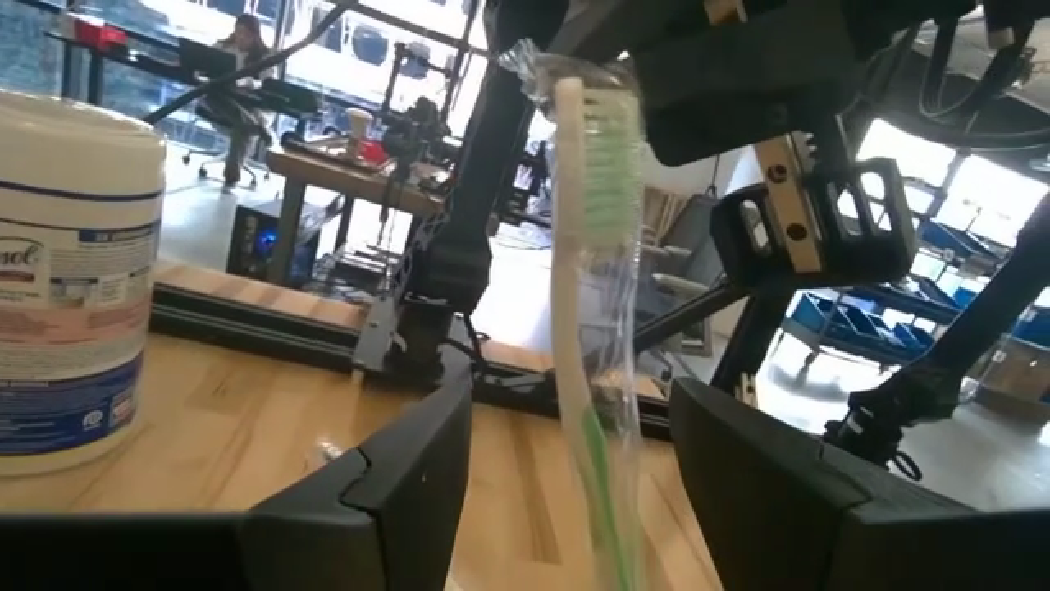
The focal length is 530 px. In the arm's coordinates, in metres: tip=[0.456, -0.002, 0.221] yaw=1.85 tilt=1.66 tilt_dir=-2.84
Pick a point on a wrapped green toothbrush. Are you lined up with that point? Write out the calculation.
Wrapped green toothbrush: pixel (594, 312)
Going straight down, the gripper lands at: (577, 393)
Error right in the image ≈ -0.003 m
Error up in the image ≈ -0.004 m
Image right, in the arm's axes = (cos(yaw), sin(yaw)) = (cos(1.85), sin(1.85)) = (-0.276, 0.961)
Image up, in the arm's axes = (-sin(yaw), cos(yaw)) = (-0.961, -0.276)
Move = error right × image right + error up × image up = -0.003 × (-0.276, 0.961) + (-0.004) × (-0.961, -0.276) = (0.005, -0.002) m
Target = tip + move = (0.456, -0.002) + (0.005, -0.002) = (0.461, -0.004) m
Distance to move = √(0.005² + (-0.002)²) = 0.005 m
Lined up (within 0.02 m)? 0.005 < 0.02, so yes
